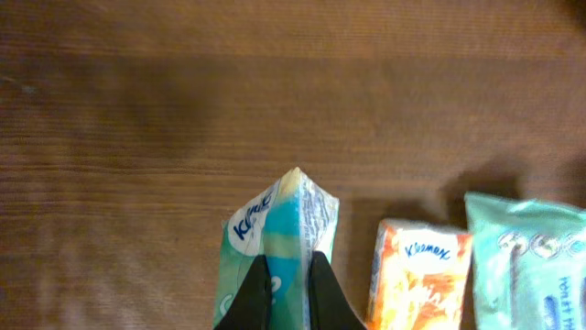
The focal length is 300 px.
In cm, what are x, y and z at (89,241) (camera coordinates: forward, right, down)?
(19.5, -13.6, 5.0)

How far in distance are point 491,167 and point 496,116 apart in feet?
0.114

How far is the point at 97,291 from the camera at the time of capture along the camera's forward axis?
197 millimetres

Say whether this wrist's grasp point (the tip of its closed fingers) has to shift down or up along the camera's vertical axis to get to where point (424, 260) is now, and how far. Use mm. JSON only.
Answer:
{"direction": "down", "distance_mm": 23}

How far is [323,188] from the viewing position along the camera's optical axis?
0.654 ft

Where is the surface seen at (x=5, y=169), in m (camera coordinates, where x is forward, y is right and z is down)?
(0.191, -0.188, 0.002)

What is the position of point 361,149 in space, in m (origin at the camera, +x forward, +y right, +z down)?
(0.199, 0.044, -0.011)

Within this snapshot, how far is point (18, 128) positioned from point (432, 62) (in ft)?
0.904

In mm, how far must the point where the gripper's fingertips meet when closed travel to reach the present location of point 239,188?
110

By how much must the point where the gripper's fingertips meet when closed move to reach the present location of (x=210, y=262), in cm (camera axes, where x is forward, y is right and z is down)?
(10.3, -5.6, 3.1)

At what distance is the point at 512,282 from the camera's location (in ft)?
0.574

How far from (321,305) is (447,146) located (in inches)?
6.89

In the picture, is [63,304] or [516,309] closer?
[516,309]

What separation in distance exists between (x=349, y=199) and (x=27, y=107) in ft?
0.718

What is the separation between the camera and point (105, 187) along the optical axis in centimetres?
19.4

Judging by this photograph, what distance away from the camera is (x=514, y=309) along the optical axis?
17.6cm

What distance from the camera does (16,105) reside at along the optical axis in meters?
0.190

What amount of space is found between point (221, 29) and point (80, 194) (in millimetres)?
142

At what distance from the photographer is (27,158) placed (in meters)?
0.192

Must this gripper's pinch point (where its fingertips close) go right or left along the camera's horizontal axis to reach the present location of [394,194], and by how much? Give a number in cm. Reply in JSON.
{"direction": "right", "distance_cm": 6.8}

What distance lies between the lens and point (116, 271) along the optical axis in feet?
0.645

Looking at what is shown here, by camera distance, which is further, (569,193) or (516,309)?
(569,193)

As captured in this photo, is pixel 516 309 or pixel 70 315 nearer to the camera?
pixel 516 309

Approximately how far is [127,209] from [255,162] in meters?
0.090

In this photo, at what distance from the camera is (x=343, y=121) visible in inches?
7.80
